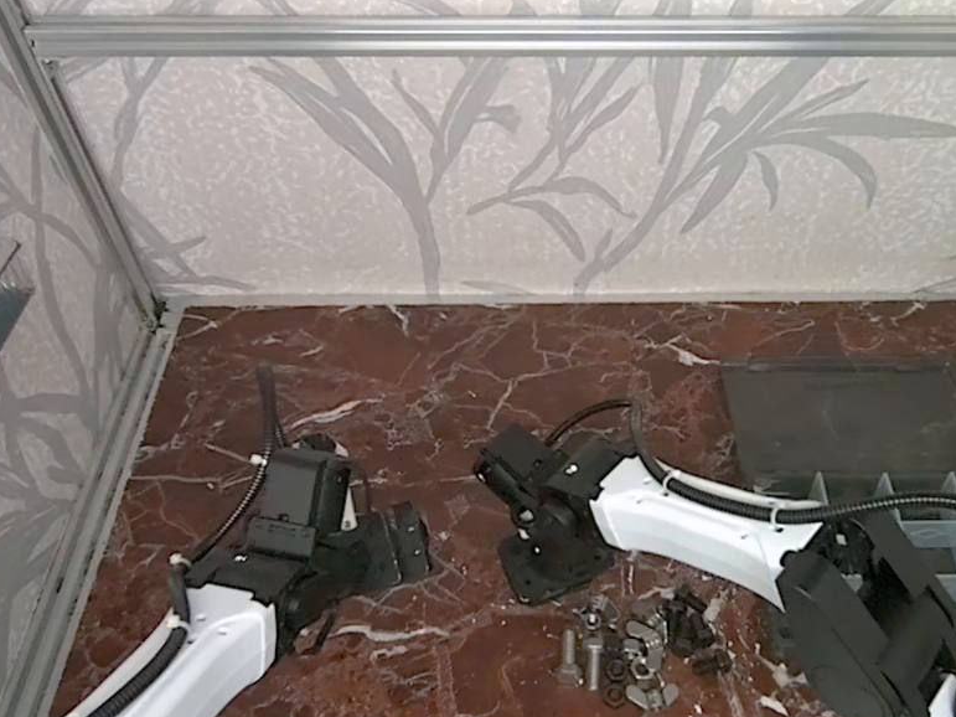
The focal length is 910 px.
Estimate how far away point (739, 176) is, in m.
1.137
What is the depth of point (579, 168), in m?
1.120
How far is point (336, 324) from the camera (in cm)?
121.8
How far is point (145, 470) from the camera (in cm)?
107.1
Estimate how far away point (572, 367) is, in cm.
117.3
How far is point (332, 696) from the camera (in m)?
0.898
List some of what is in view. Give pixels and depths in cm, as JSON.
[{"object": "pile of screws and nuts", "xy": [634, 654], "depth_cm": 91.2}, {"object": "clear plastic organizer box", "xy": [833, 433], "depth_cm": 110.4}]
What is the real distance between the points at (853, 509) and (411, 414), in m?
0.665
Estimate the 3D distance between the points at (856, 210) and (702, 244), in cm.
19.9
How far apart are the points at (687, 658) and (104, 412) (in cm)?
79.5
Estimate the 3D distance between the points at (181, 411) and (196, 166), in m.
0.299
